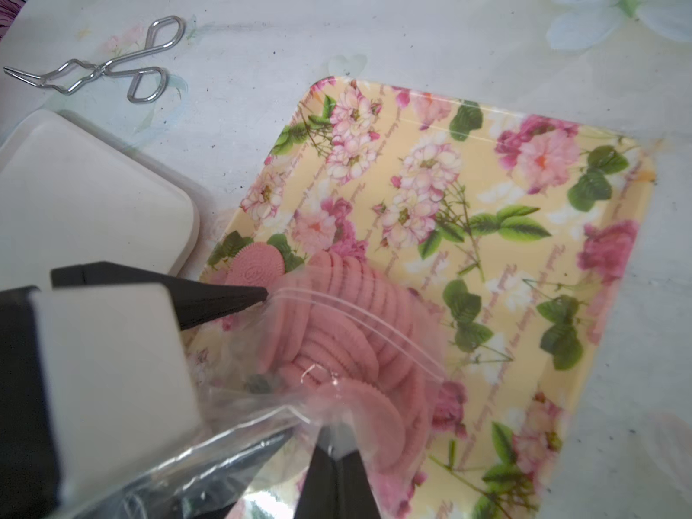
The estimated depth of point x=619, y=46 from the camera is 19.6 cm.
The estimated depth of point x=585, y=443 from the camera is 13.6 cm.
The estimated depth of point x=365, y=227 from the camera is 19.1 cm.
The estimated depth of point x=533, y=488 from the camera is 12.3 cm.
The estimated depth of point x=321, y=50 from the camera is 26.1 cm.
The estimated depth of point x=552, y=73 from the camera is 20.1 cm.
